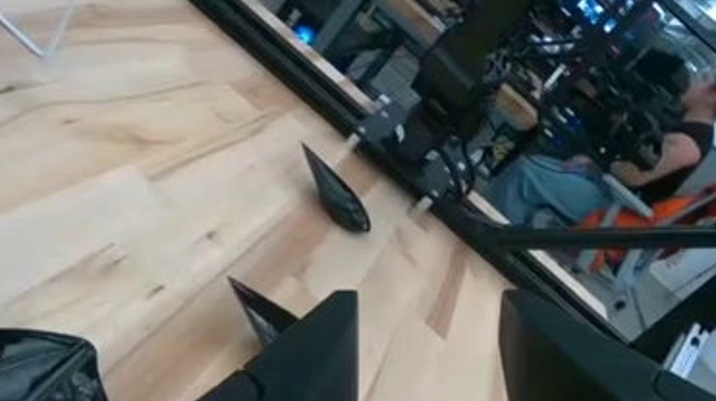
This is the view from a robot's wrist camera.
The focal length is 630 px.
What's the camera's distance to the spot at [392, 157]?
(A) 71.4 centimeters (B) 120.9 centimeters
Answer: (A)
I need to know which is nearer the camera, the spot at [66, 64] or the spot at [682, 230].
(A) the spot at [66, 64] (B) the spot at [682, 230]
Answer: (A)
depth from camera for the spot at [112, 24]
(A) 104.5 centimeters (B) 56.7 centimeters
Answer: (B)
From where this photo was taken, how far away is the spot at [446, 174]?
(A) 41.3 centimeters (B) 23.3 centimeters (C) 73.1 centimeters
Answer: (C)
